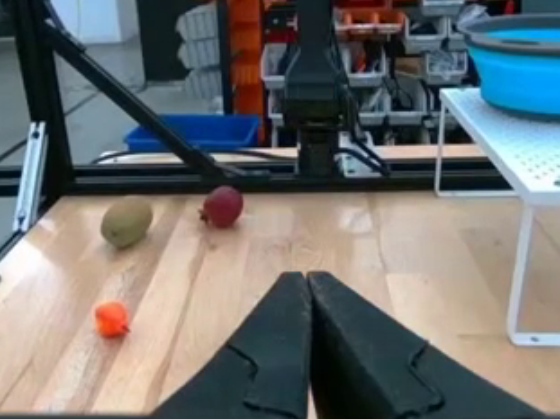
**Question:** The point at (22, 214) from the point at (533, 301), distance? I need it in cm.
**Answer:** 57.9 cm.

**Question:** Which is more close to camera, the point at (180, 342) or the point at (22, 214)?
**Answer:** The point at (180, 342).

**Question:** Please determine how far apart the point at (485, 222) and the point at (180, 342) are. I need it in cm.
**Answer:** 38.4 cm.

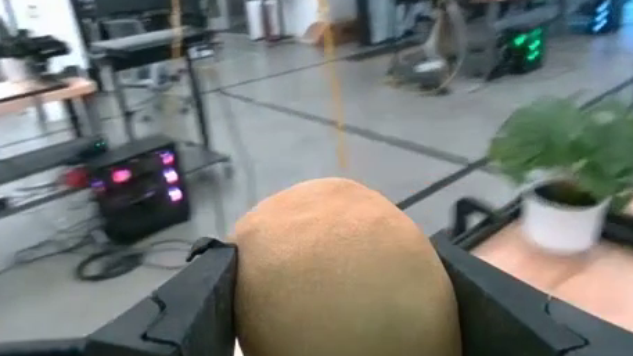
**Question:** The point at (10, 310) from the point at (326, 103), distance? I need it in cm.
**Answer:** 325.0 cm.

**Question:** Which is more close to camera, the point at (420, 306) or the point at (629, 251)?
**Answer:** The point at (420, 306).

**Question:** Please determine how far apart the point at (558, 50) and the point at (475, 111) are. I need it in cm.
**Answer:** 236.4 cm.

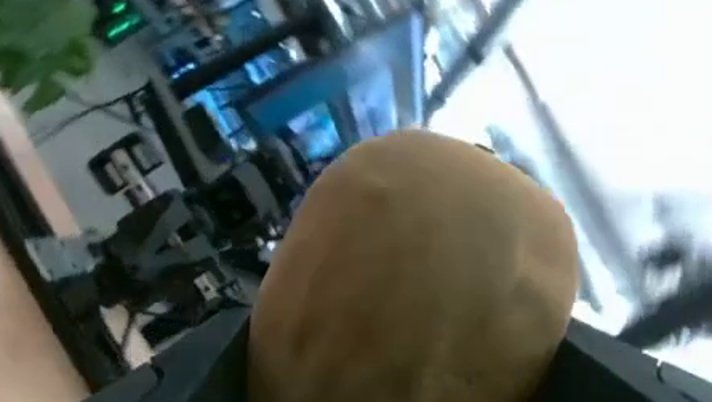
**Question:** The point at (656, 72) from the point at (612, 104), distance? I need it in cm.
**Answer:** 34.3 cm.

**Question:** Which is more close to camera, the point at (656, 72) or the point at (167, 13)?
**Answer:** The point at (656, 72).

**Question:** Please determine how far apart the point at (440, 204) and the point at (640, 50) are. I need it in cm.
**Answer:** 358.4 cm.

